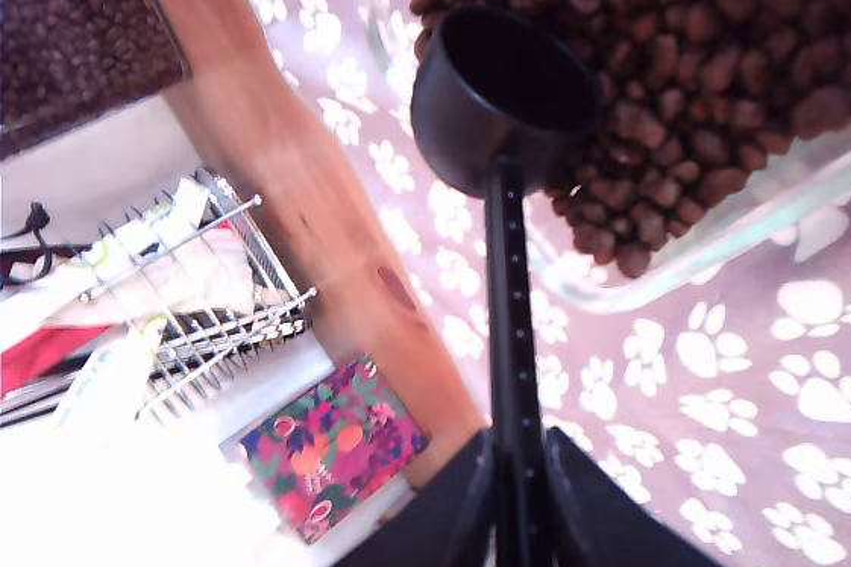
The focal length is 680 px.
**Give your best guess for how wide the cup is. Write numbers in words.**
Four centimetres

